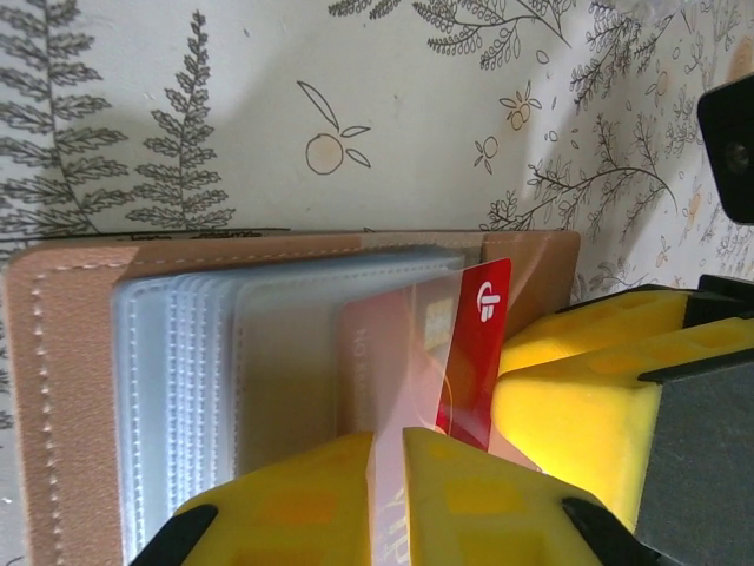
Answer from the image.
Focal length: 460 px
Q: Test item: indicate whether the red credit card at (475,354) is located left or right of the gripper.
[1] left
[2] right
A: 2
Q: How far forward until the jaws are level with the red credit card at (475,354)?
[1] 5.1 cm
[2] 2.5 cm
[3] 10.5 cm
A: 2
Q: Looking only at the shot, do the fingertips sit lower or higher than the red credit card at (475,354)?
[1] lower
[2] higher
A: 1
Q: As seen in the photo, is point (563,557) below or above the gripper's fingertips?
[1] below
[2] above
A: 1
